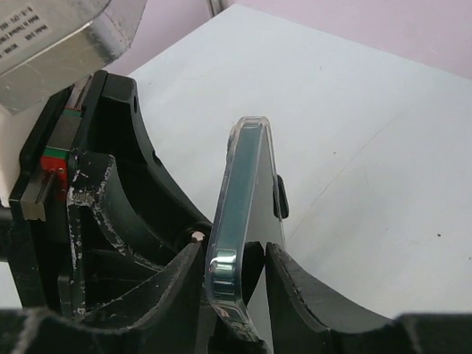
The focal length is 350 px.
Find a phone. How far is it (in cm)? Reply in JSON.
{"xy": [248, 223], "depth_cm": 13.3}
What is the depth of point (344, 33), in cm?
55.1
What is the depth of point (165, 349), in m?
0.076
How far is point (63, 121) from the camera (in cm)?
12.7
